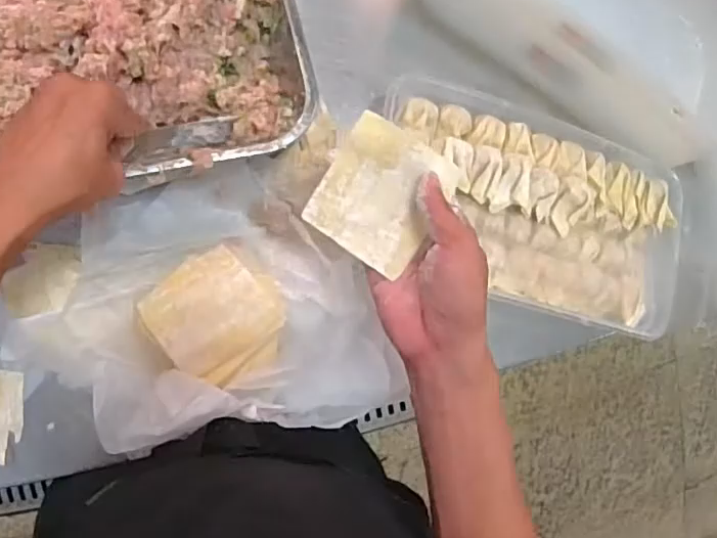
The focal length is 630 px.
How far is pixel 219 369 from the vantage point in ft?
1.55

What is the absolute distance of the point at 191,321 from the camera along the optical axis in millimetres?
460

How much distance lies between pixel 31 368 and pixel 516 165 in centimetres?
43.7

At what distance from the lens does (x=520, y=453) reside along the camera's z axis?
1609 millimetres

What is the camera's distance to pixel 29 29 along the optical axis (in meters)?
0.41

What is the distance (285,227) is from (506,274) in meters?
0.20

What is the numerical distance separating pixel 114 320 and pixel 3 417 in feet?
0.44

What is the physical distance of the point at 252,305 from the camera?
47.3 centimetres

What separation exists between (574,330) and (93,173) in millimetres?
461

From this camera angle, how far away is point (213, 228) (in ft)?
1.64

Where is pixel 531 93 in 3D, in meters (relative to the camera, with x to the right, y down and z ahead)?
(0.165, -0.161, 0.553)

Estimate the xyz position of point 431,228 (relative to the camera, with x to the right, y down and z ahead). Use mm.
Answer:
(46, -25, 392)

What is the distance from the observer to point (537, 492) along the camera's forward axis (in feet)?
5.29

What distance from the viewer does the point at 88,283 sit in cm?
46.4

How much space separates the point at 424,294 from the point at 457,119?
0.20 meters

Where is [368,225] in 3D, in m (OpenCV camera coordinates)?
(0.007, -0.029, 0.419)

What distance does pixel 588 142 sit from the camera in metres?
0.55
